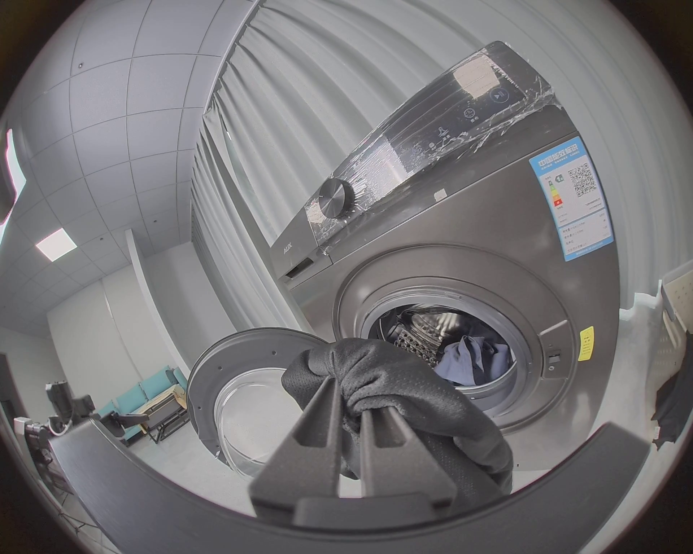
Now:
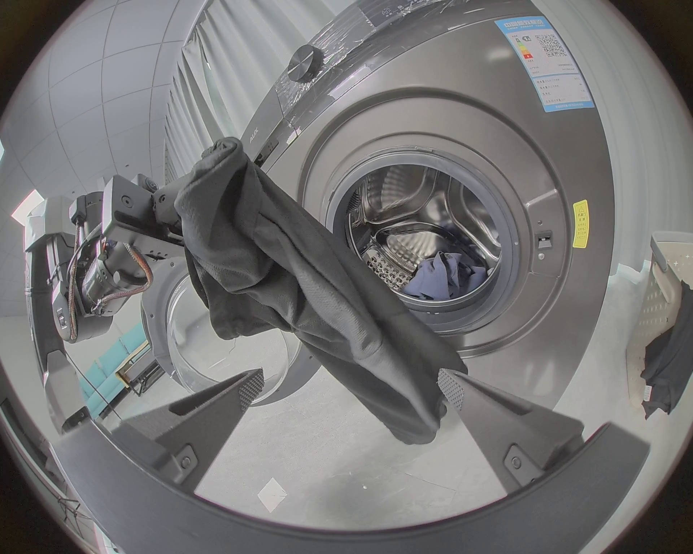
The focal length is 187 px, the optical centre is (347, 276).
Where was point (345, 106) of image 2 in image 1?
[376, 249]
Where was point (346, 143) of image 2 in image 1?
[378, 277]
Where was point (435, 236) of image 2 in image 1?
[458, 315]
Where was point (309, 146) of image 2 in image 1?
[343, 275]
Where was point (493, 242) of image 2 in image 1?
hidden
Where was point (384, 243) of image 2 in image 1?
[410, 322]
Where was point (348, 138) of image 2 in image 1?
[380, 274]
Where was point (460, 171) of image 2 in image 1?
[482, 311]
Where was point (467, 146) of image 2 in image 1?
[488, 290]
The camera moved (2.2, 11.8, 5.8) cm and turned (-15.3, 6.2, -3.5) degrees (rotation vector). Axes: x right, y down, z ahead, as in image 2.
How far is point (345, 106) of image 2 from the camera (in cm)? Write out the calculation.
In image 1: (376, 249)
Lens distortion: too large to triangulate
Depth: about 19.6 cm
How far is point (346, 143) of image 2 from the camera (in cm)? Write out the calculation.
In image 1: (378, 277)
Lens distortion: too large to triangulate
Depth: about 23.9 cm
